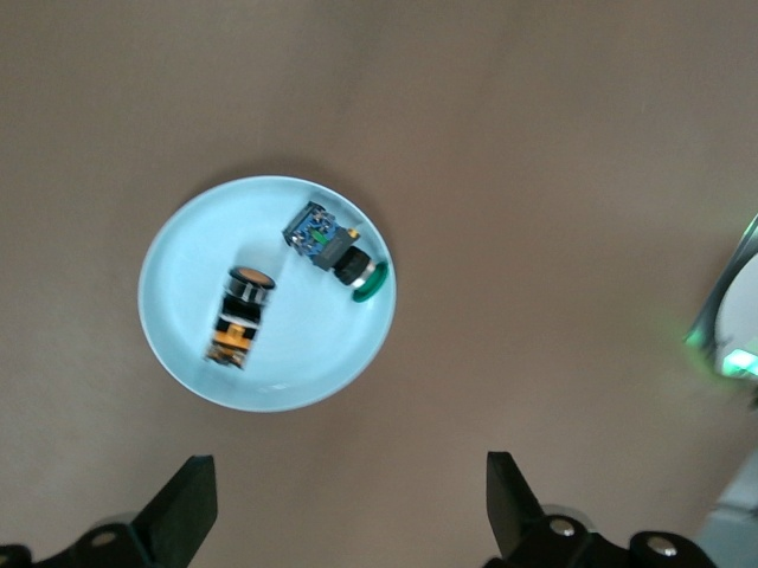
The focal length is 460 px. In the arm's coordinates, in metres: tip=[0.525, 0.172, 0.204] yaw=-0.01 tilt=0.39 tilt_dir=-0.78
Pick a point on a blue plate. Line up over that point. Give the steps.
Blue plate: at (320, 337)
Spot straight below the gripper: (290, 279)
Gap right in the picture ≈ 0.020 m
Gap up in the picture ≈ -0.054 m
Picture right, in the arm's axes = (cos(yaw), sin(yaw)) = (cos(-0.01), sin(-0.01)) = (1.000, -0.010)
Picture up, in the arm's axes = (-sin(yaw), cos(yaw)) = (0.010, 1.000)
Move = gap right · picture right + gap up · picture up = 0.020 · (1.000, -0.010) + (-0.054) · (0.010, 1.000) = (0.019, -0.054) m
Goal = tip + move = (0.525, 0.172) + (0.019, -0.054) = (0.544, 0.118) m
Length of the move = √(0.019² + (-0.054)²) = 0.057 m
Lined up to begin with (within 0.02 m)? 0.057 ≥ 0.02, so no
